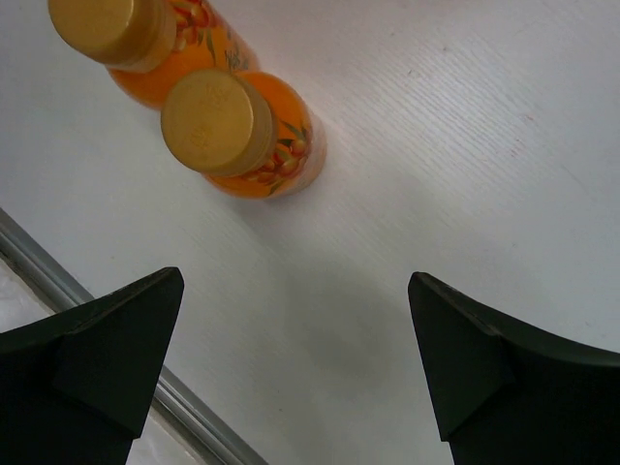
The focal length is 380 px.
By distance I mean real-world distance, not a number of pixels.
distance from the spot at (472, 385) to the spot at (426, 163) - 17 cm.
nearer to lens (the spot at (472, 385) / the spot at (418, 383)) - The spot at (472, 385).
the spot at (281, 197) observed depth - 26 cm.
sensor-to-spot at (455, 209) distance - 24 cm.
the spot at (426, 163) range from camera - 24 cm.
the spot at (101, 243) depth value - 29 cm.
